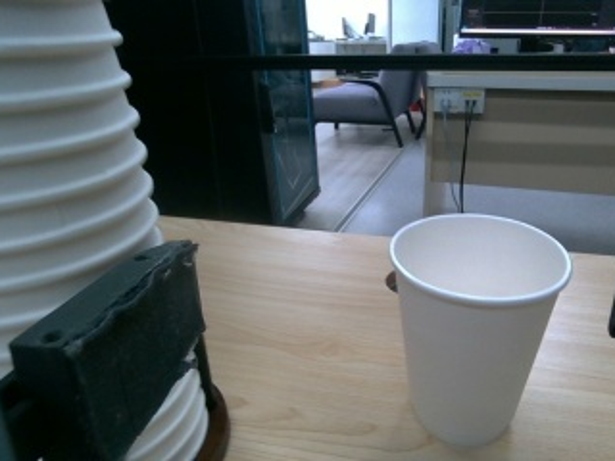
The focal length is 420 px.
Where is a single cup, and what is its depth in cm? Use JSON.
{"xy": [477, 327], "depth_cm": 18.1}
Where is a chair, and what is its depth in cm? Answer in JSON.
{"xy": [368, 98], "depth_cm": 319.5}
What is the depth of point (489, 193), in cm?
239.7
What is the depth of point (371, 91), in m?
3.233
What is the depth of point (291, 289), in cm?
37.9
